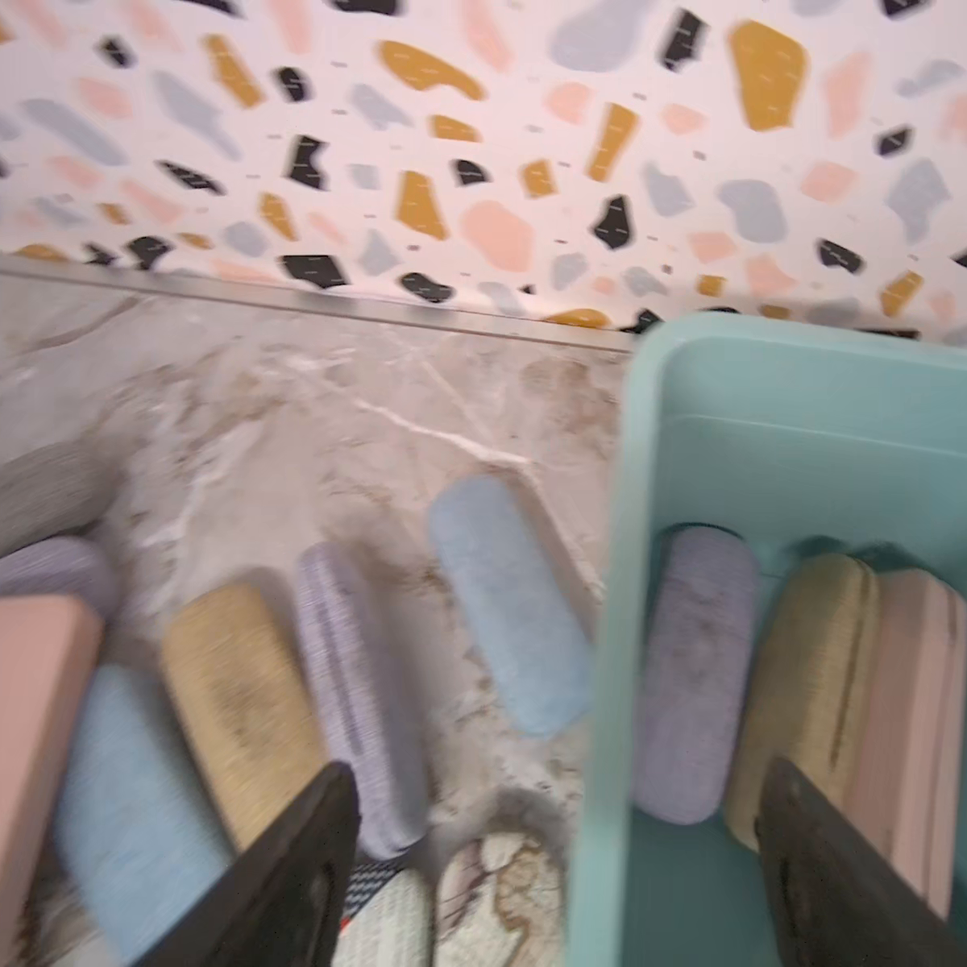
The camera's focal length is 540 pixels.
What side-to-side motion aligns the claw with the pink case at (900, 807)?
Right: 14.8 cm.
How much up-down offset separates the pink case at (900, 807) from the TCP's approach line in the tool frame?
Down: 13.7 cm.
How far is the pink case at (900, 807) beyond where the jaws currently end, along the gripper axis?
9.1 cm.
